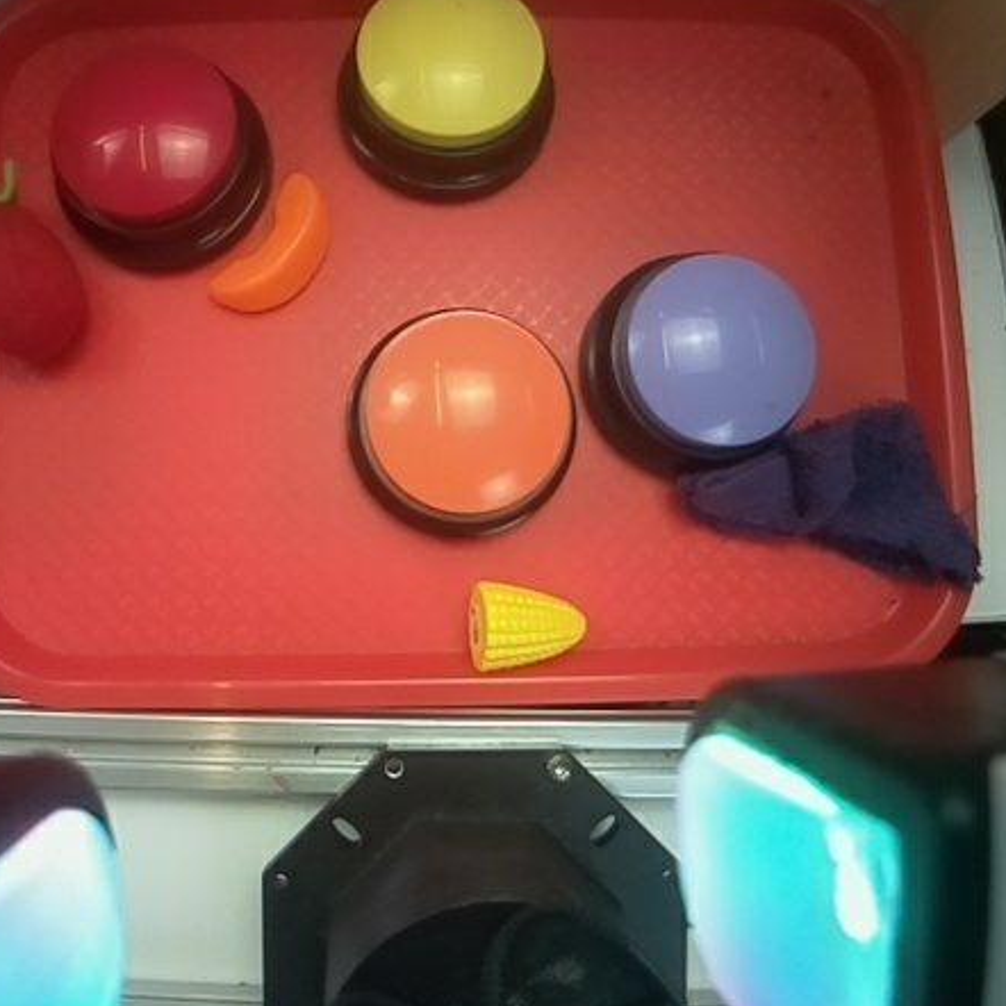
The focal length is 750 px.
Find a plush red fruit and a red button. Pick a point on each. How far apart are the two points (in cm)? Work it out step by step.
Plush red fruit: at (21, 283), depth ≈ 25.8 cm
Red button: at (155, 142), depth ≈ 26.3 cm
Offset in the image plane ≈ 6.9 cm
Depth offset = 26.3 − 25.8 = 0.5 cm
Total distance = √(offset in the image plane² + depth offset²) = √(6.9² + 0.5²) = 6.9 cm
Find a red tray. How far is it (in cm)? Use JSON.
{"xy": [171, 613], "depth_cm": 28.8}
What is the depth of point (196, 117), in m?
0.264
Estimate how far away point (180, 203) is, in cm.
27.0
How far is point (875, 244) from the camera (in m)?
0.305
